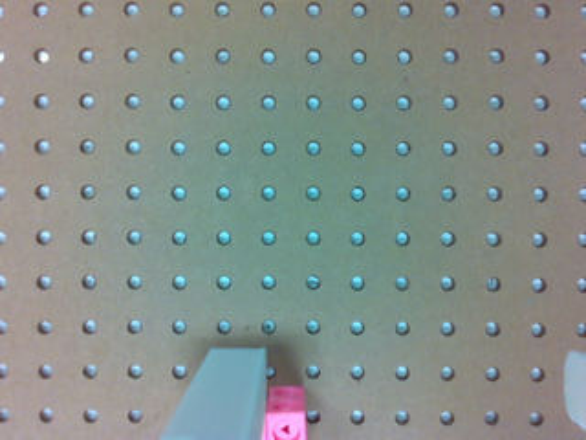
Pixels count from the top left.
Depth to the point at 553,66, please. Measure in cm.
Approx. 31.5 centimeters
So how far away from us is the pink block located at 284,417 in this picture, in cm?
Approx. 28.1 centimeters
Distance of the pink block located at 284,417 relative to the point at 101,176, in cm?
Approx. 16.4 centimeters
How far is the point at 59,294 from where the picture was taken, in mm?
Approx. 320 millimeters
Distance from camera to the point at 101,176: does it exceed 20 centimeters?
Yes
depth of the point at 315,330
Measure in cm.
Approx. 32.1 centimeters
